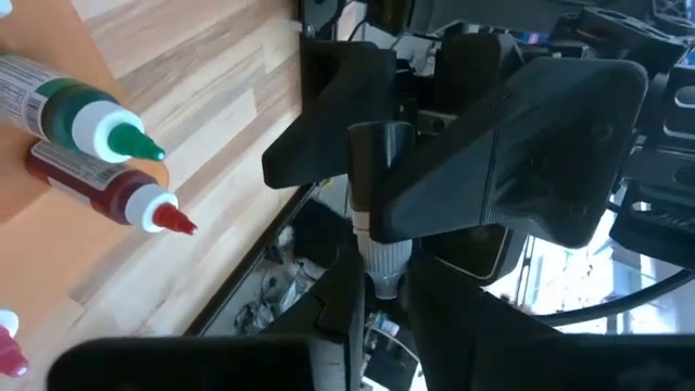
Question: Estimate depth: the small bottle at (114, 188).
Answer: 8.0 inches

Question: Estimate depth: the white cap at (102, 114).
Answer: 6.2 inches

Question: how wide the small bottle at (114, 188) is?
Answer: 1.2 inches

